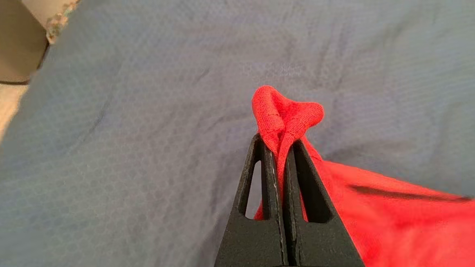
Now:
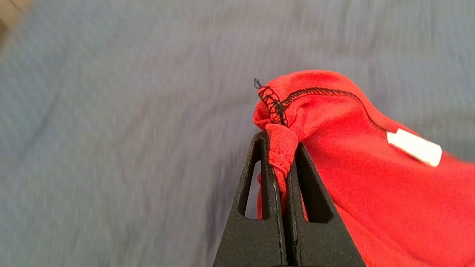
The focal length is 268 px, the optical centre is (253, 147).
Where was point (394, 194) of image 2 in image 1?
[329, 192]
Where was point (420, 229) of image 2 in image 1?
[341, 214]
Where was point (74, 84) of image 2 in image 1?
[122, 88]
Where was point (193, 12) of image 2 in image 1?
[211, 39]
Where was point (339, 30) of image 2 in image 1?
[317, 67]
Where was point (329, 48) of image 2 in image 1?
[308, 82]
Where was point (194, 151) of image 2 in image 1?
[205, 147]
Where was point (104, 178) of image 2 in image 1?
[143, 160]
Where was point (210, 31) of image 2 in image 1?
[223, 57]
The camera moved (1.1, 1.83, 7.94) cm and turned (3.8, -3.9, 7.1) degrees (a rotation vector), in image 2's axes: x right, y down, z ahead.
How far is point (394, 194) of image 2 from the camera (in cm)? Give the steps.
Same point in image 1: (329, 192)
Lens distortion: small
Corrected for the turn = (329, 192) rotated by (-3.8, 3.9, -7.1) degrees = (357, 200)
Parallax in x = 357 - 394 = -37 px
Pixels from centre = 357 - 253 = 104 px
Depth = (focal length * move right - pixels from centre * move ahead) / parallax = (268 * 1.1 - 104 * 7.94) / (-37) = (294.8 - 825.76) / (-37) = -530.96 / (-37) = 14.4 cm
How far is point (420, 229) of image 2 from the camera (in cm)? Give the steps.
Same point in image 1: (341, 214)
Lens distortion: small
Corrected for the turn = (341, 214) rotated by (-3.8, 3.9, -7.1) degrees = (373, 222)
Parallax in x = 373 - 420 = -47 px
Pixels from centre = 373 - 253 = 120 px
Depth = (focal length * move right - pixels from centre * move ahead) / parallax = (268 * 1.1 - 120 * 7.94) / (-47) = (294.8 - 952.8) / (-47) = -658 / (-47) = 14.0 cm
